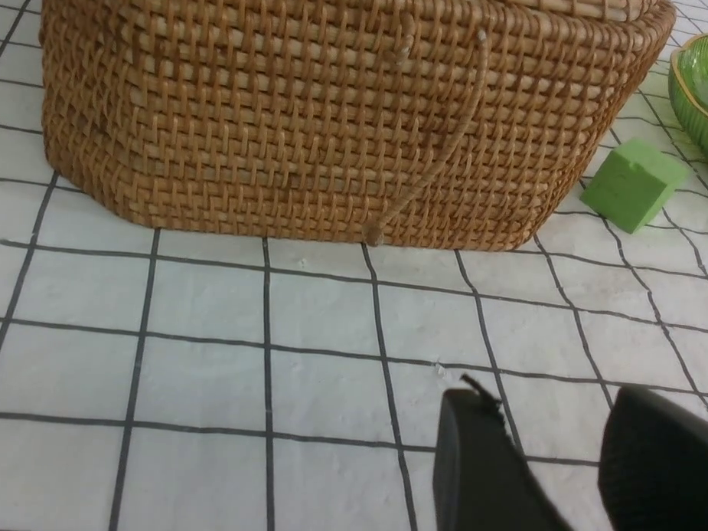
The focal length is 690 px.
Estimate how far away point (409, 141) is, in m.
0.292
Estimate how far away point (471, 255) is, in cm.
34.6
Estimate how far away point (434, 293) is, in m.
0.320
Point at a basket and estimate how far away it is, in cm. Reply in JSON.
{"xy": [339, 110], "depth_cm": 27.8}
